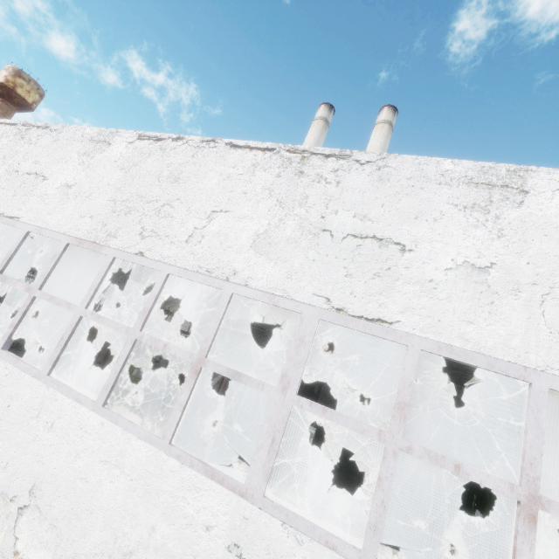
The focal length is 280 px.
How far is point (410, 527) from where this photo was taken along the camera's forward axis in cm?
783

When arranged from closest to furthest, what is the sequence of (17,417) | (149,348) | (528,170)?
(528,170) < (17,417) < (149,348)

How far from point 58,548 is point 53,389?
2.05 m

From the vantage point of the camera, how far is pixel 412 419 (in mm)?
18422

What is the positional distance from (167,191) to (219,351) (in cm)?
1959

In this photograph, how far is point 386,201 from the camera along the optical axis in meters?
4.27

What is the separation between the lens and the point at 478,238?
375cm

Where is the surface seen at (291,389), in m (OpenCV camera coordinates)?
(0.15, 1.43, 3.66)

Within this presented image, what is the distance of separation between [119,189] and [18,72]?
87163 millimetres

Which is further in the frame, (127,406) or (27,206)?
(127,406)

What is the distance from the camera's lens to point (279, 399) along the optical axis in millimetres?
3646

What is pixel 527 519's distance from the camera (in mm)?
2719

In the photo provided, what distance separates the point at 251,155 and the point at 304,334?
11.5 feet

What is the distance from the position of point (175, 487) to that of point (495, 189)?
231 inches

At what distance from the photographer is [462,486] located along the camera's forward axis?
11.9 metres

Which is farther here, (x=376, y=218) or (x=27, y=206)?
(x=27, y=206)

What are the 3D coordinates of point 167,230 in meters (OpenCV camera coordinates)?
(-2.05, -0.90, 5.11)

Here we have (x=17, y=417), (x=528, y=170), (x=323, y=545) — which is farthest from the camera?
(x=17, y=417)

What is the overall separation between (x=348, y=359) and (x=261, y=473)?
60.5ft

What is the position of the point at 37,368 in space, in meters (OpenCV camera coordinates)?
(-4.18, 1.53, 4.82)

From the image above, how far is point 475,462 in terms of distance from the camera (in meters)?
16.9

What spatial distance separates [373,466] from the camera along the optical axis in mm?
9750

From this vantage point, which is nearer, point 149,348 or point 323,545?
point 323,545
